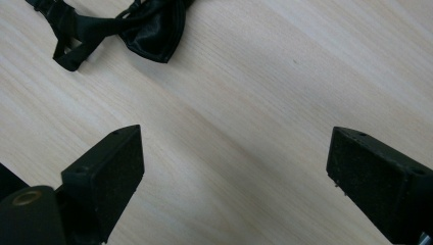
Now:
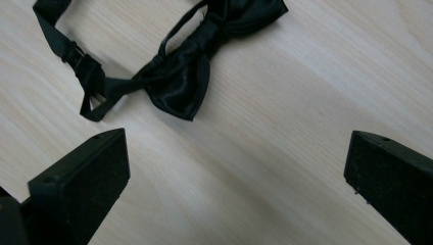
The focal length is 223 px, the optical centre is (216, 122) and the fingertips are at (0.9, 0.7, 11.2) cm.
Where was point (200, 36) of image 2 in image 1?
out of view
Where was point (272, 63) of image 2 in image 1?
[247, 12]
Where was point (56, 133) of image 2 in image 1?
[30, 84]
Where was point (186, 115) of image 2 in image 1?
[160, 57]
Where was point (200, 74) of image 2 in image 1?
[175, 18]
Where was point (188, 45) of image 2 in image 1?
out of view
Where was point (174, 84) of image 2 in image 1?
[148, 26]
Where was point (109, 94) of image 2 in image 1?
[83, 35]
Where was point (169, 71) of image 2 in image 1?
[143, 13]
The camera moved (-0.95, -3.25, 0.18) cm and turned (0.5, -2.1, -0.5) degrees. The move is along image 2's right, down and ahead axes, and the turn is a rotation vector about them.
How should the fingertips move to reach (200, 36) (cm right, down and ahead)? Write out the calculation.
Same point in image 1: out of view, so can't triangulate
Depth ≈ 13.4 cm
Right of the camera = (x - centre x) * depth / focal length = (200 - 216) * 13.4 / 223 = -1.0 cm
Down from the camera = (y - centre y) * depth / focal length = (36 - 122) * 13.4 / 223 = -5.2 cm
From the fingertips = (right, down, depth) - fingertips = (-1.0, -5.2, 13.4) - (0.9, 0.7, 11.2) = (-1.9, -5.9, 2.2) cm
Between the fingers? no
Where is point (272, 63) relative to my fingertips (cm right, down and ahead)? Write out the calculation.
Same point in image 1: (247, 12)
Lens distortion: small
Without the rotation = (247, 12) rotated by (-0.5, 2.1, 0.5) degrees = (256, 14)
Disparity in y = 14 - 63 = -49 px
Pixels from centre = 14 - 122 = -108 px
Depth = (focal length * move down - pixels from centre * move ahead) / disparity = (223 * (-3.25) - (-108) * 0.18) / (-49) = (-724.75 - (-19.44)) / (-49) = -705.31 / (-49) = 14.4 cm
Right of the camera = (x - centre x) * depth / focal length = (272 - 216) * 14.4 / 223 = 3.6 cm
Down from the camera = (y - centre y) * depth / focal length = (63 - 122) * 14.4 / 223 = -3.8 cm
From the fingertips = (right, down, depth) - fingertips = (3.6, -3.8, 14.4) - (0.9, 0.7, 11.2) = (2.7, -4.5, 3.2) cm
Between the fingers? no
